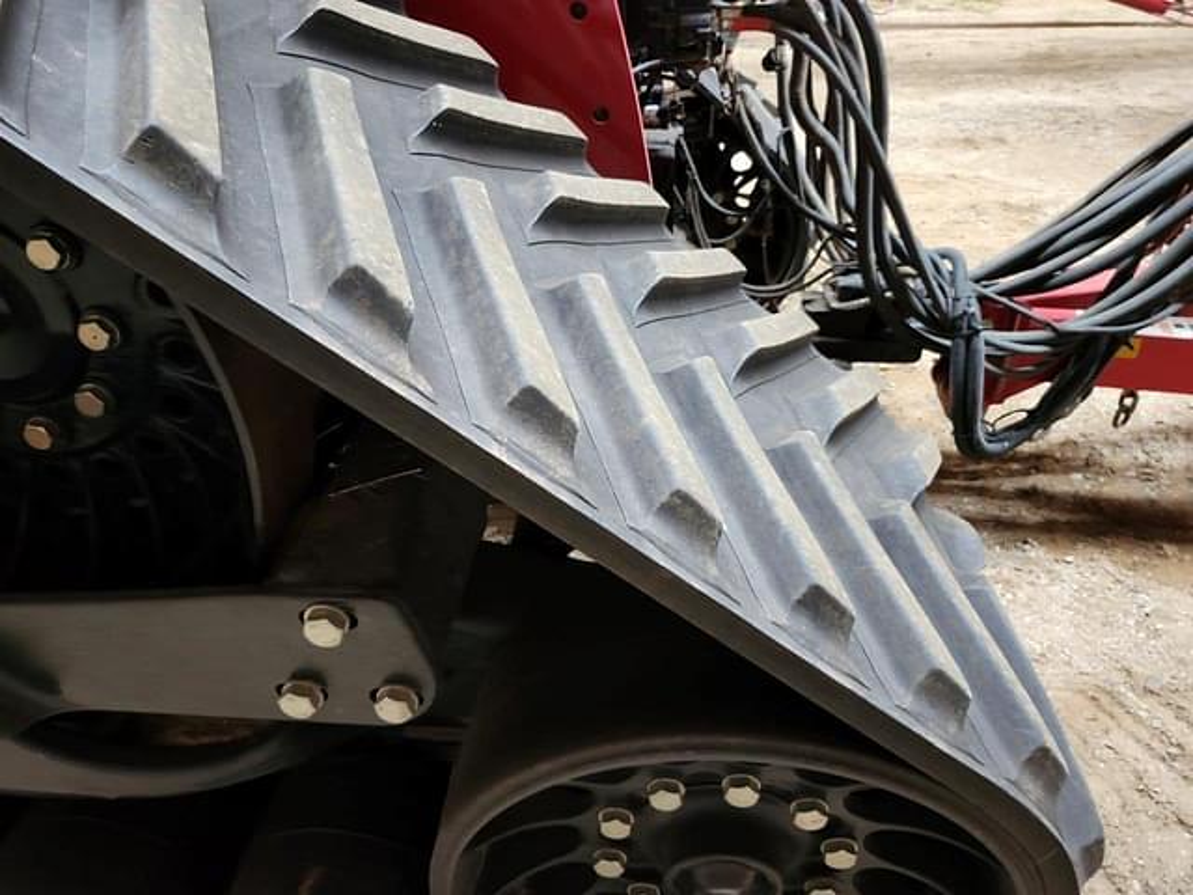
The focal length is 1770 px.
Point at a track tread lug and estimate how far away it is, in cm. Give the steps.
Location: (340, 222)
Opposite edges: (299, 77), (384, 368)
Apparent span = sqrt((384 - 299)**2 + (368 - 77)**2) = 303 px
Actual span ~ 24.0 cm
Distance from the camera = focal length * actual span / apparent span = 1770 * 24.0 / 303 = 140.2 cm
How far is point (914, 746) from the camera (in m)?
1.526
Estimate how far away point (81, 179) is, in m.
1.272
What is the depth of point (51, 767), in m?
1.785
